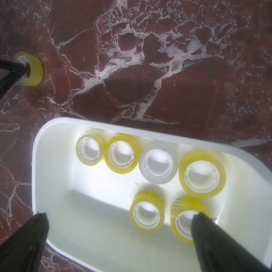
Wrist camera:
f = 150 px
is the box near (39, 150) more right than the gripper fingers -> No
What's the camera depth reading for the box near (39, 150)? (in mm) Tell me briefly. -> The box near (39, 150) appears at a camera distance of 187 millimeters.
